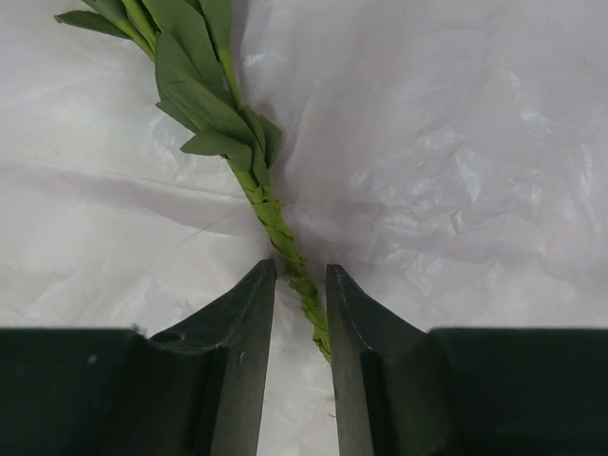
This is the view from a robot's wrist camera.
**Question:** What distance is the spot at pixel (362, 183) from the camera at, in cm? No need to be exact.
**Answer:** The camera is 14 centimeters from the spot at pixel (362, 183).

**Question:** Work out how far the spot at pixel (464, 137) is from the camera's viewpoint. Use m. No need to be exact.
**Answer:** Approximately 0.13 meters.

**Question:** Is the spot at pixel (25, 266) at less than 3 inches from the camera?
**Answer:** nope

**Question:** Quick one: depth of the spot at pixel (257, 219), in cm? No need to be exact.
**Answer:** Looks like 14 centimeters.

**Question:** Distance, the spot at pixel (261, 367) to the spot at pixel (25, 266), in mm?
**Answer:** Close to 112 millimeters.

